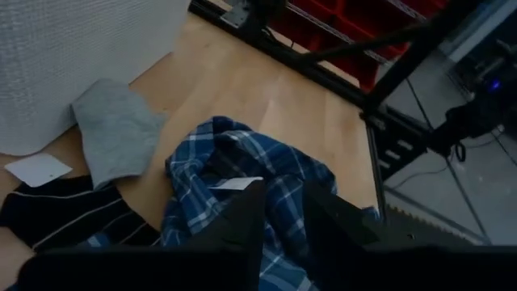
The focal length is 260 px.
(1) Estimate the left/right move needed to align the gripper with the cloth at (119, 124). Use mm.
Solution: Left: 171mm.
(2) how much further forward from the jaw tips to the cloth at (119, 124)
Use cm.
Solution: 18.9cm.
